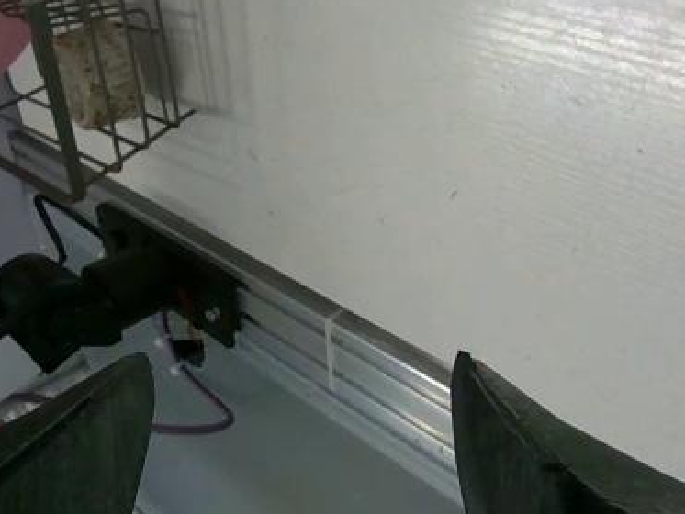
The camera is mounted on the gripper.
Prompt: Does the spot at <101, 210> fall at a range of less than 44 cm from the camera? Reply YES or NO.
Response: NO

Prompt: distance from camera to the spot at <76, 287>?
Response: 54.4 cm.

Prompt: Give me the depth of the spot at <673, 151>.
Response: Approximately 27.9 cm.

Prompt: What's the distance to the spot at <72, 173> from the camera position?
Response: About 43.5 cm.

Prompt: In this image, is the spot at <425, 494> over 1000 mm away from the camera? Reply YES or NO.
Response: NO

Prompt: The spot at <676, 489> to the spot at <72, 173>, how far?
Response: ~41.5 cm

